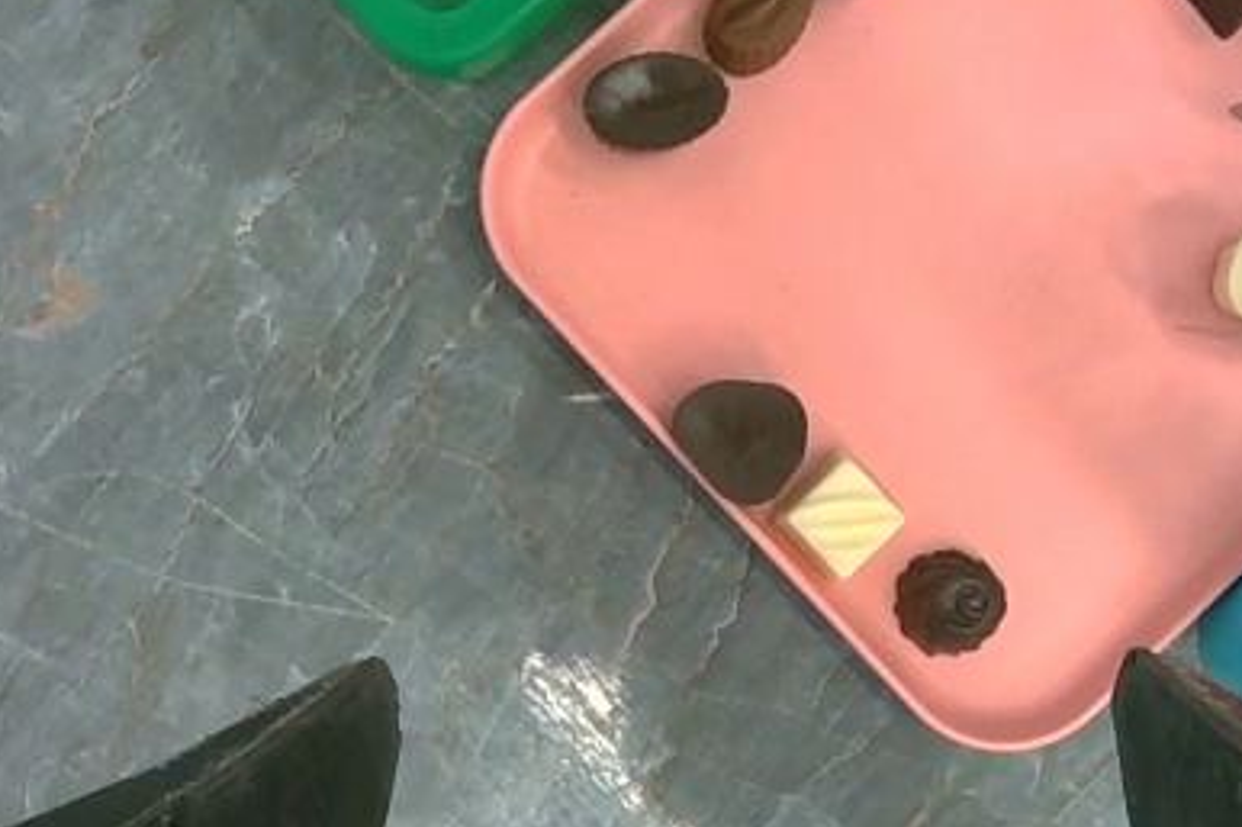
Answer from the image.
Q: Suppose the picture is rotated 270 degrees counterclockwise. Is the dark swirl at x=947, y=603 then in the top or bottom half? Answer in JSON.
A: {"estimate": "bottom"}
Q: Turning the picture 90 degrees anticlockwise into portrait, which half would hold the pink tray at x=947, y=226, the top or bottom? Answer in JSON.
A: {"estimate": "top"}
